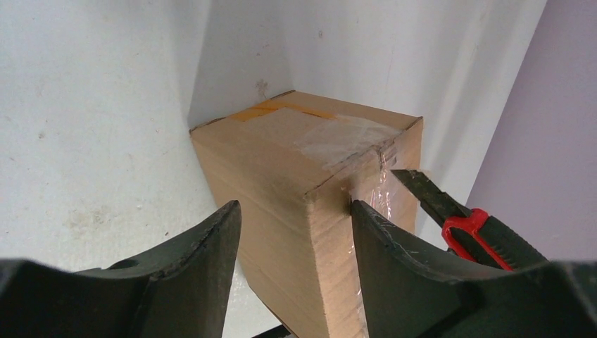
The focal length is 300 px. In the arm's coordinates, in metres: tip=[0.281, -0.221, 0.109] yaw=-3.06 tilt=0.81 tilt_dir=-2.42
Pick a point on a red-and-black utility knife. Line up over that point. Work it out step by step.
Red-and-black utility knife: at (479, 239)
Where the gripper would land: (295, 205)
Offset right in the picture ≈ 0.046 m
Offset up in the picture ≈ -0.003 m
Picture right, in the arm's axes = (cos(yaw), sin(yaw)) = (cos(-3.06), sin(-3.06)) = (-0.997, -0.082)
Picture up, in the arm's axes = (-sin(yaw), cos(yaw)) = (0.082, -0.997)
Move = offset right * picture right + offset up * picture up = 0.046 * (-0.997, -0.082) + (-0.003) * (0.082, -0.997) = (-0.046, -0.001) m
Target = tip + move = (0.281, -0.221) + (-0.046, -0.001) = (0.235, -0.222) m
Length of the move = sqrt((-0.046)^2 + (-0.001)^2) = 0.046 m
Lined up before the move (within 0.02 m)? 0.046 >= 0.02, so no
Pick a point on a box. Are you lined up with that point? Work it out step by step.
Box: at (299, 154)
Where the gripper would land: (295, 205)
Offset right in the picture ≈ 0.011 m
Offset up in the picture ≈ 0.021 m
Picture right, in the arm's axes = (cos(yaw), sin(yaw)) = (cos(-3.06), sin(-3.06)) = (-0.997, -0.082)
Picture up, in the arm's axes = (-sin(yaw), cos(yaw)) = (0.082, -0.997)
Move = offset right * picture right + offset up * picture up = 0.011 * (-0.997, -0.082) + 0.021 * (0.082, -0.997) = (-0.009, -0.022) m
Target = tip + move = (0.281, -0.221) + (-0.009, -0.022) = (0.272, -0.243) m
Length of the move = sqrt((-0.009)^2 + (-0.022)^2) = 0.024 m
Lined up (within 0.02 m)? 0.024 >= 0.02, so no
